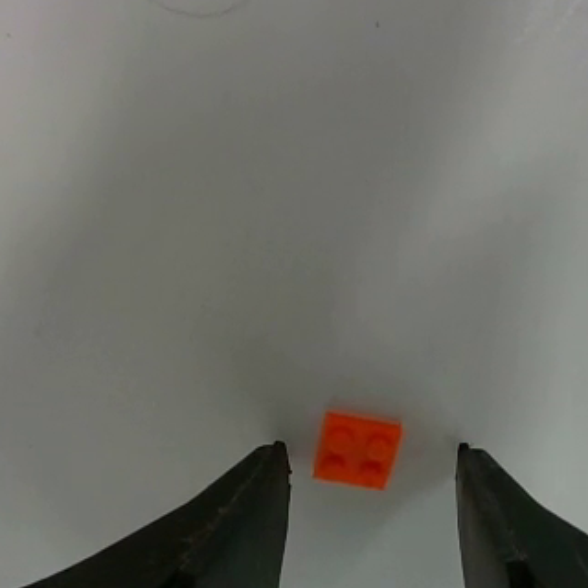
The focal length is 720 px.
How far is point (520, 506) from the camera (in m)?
0.11
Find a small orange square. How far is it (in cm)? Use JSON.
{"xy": [355, 447], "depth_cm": 15.1}
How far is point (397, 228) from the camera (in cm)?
12.6
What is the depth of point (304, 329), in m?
0.14
